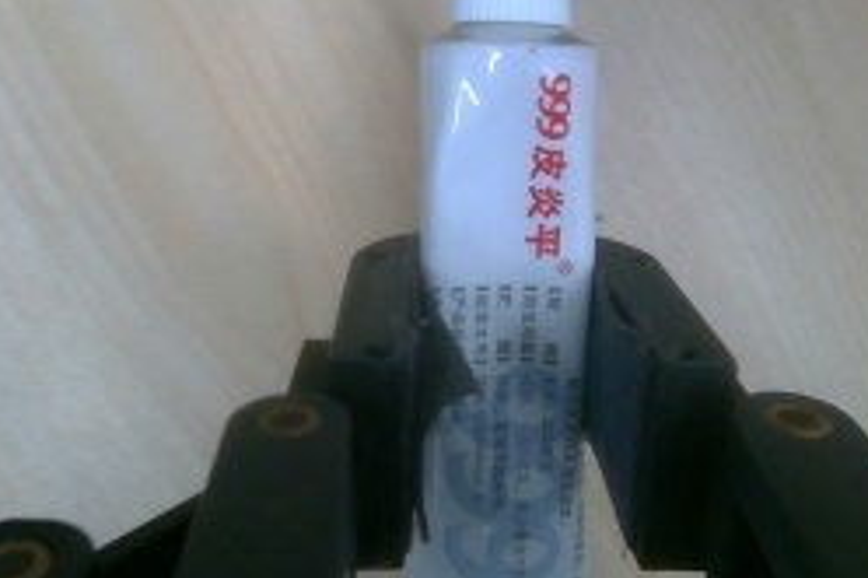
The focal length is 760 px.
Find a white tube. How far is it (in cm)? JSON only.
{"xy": [509, 176], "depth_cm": 9.0}
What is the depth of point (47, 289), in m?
0.135
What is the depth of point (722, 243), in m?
0.141
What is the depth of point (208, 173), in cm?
13.3
